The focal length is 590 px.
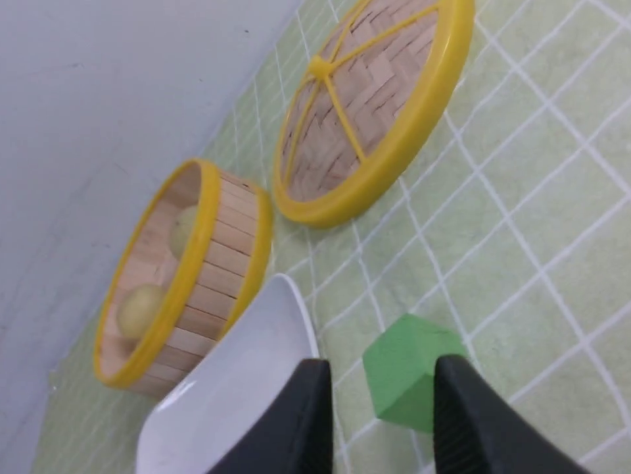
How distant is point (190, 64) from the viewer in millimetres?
788

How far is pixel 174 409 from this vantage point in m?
0.494

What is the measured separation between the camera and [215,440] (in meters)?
0.441

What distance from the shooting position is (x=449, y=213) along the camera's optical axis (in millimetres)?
323

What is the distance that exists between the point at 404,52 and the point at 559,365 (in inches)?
9.78

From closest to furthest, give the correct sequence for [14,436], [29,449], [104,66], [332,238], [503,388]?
[503,388]
[332,238]
[104,66]
[29,449]
[14,436]

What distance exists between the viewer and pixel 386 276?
0.350m

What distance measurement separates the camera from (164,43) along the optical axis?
76.8cm

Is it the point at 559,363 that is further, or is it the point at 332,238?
the point at 332,238

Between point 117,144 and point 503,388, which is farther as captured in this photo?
point 117,144

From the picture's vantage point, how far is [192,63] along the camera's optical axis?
30.98 inches

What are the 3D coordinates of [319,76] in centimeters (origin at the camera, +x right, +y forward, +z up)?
(0.4, 46.2, 12.4)

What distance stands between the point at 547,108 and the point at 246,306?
0.955 ft

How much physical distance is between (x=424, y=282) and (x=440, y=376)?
0.216m

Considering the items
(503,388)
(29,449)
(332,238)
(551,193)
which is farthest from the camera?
(29,449)

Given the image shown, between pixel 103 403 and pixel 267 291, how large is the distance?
0.412 m

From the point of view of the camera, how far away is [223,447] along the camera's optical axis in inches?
16.82

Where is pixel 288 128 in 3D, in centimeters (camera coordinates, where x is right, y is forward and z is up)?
(-2.3, 52.0, 9.4)

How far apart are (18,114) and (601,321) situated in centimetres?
77.9

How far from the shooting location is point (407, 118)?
14.74 inches

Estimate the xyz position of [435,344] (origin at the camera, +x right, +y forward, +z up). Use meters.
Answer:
(0.053, 0.259, -0.047)

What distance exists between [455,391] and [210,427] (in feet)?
1.290

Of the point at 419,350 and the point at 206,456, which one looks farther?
the point at 206,456
